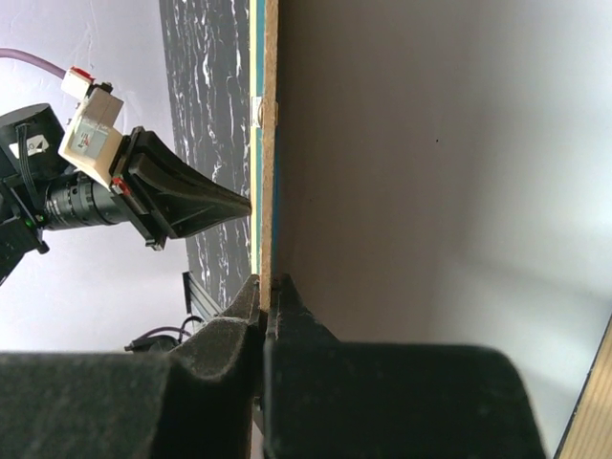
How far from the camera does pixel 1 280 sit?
383 millimetres

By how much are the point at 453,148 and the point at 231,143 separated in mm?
341

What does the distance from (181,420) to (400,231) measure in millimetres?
231

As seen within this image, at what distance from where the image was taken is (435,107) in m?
0.22

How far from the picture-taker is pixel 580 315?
167 millimetres

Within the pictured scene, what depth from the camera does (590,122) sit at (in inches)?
6.06

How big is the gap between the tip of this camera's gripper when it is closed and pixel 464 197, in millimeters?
117

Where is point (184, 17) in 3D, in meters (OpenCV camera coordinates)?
(-0.181, -0.315, 0.609)

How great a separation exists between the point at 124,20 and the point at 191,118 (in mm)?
257

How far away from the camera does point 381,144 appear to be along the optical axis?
0.26 meters

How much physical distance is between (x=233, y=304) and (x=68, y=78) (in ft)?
1.01

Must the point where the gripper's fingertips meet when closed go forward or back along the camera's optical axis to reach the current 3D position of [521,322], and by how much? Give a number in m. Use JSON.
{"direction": "forward", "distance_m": 0.043}

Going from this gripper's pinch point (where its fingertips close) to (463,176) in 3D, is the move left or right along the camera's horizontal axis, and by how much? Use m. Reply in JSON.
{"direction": "right", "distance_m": 0.091}

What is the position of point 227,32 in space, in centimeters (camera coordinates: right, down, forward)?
(-9.0, -22.2, 46.6)

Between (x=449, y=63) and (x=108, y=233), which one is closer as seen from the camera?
(x=449, y=63)

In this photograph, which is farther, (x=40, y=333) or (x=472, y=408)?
(x=40, y=333)

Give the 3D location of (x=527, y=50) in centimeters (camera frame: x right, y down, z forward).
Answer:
(8.9, -7.2, 17.0)

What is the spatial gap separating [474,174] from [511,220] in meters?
0.03

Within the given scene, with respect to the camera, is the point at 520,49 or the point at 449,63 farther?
the point at 449,63

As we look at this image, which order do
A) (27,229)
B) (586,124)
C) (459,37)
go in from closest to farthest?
(586,124) → (459,37) → (27,229)

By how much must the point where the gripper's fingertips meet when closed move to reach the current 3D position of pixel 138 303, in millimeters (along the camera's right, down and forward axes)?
(-332, 133, 689)

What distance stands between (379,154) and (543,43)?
0.371 ft

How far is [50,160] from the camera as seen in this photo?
363 millimetres

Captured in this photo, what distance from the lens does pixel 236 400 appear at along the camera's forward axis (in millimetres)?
53

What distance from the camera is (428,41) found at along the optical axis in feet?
0.70

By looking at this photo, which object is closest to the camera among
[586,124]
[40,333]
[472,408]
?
[472,408]

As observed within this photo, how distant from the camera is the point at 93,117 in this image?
31.2 cm
